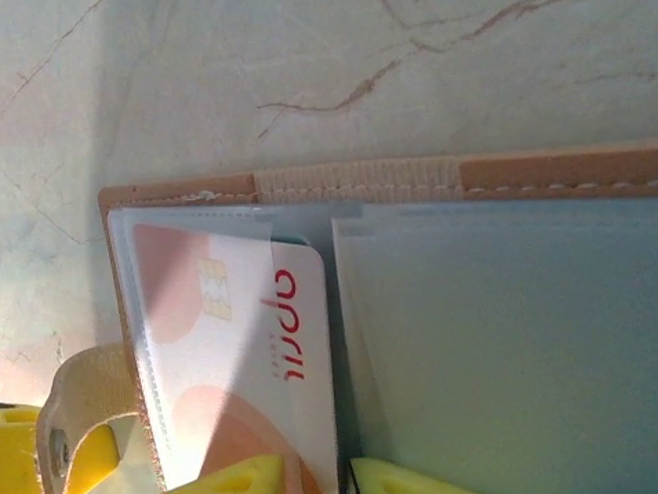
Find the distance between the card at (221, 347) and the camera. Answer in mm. ~101 mm
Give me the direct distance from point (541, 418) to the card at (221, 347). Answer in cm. ~5.8 cm
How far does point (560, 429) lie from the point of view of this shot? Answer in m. ~0.068 m
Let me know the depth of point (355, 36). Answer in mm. ~81 mm
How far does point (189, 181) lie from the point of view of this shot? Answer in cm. ~11.4 cm
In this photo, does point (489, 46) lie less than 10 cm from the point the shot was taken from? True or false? true
